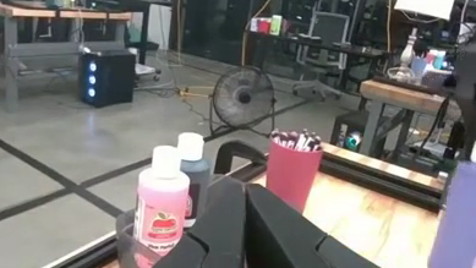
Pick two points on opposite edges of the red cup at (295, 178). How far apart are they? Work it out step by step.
Real span ≈ 6.5 cm
Edges: (267, 172), (312, 182)
Span in pixels = sqrt((312 - 267)^2 + (182 - 172)^2) = 46 px
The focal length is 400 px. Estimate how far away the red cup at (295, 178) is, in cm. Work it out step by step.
Distance from the camera = focal length * real span / span in pixels = 400 * 6.5 / 46 = 56.5 cm
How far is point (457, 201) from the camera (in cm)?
45.2
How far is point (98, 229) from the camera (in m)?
1.931
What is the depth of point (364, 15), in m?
4.547
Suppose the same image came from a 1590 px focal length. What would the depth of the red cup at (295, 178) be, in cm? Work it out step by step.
Distance from the camera = focal length * real span / span in pixels = 1590 * 6.5 / 46 = 224.7 cm
